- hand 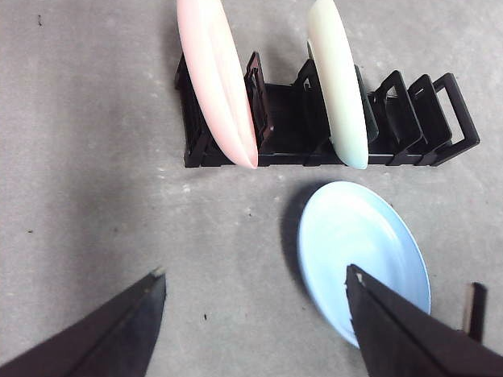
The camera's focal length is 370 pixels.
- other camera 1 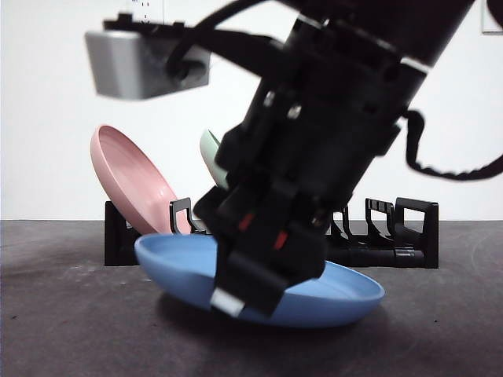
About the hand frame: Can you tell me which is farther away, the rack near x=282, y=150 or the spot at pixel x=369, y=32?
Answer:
spot at pixel x=369, y=32
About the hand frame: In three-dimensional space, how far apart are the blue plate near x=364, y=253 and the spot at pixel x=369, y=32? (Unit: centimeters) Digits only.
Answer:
40.6
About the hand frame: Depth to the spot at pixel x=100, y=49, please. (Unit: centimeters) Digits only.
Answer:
43.6
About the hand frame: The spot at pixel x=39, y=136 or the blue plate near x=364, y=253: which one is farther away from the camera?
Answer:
blue plate near x=364, y=253
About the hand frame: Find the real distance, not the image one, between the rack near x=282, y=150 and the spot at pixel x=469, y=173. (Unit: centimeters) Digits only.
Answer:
34.6
